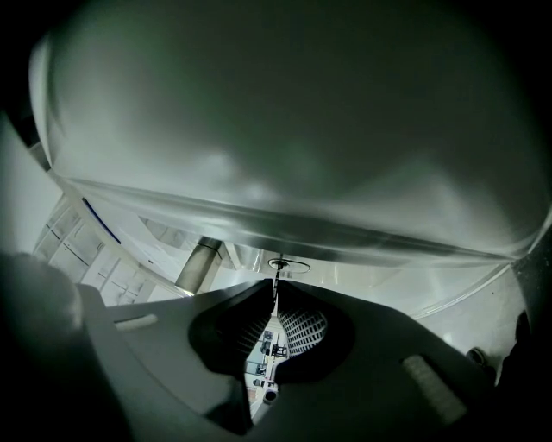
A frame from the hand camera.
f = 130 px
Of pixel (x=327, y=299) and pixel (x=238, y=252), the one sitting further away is pixel (x=238, y=252).
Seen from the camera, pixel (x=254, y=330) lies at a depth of 79 mm.
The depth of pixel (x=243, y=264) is 128 mm.
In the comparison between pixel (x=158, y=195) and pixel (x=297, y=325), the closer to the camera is pixel (x=158, y=195).
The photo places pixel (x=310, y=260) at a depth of 102 mm.
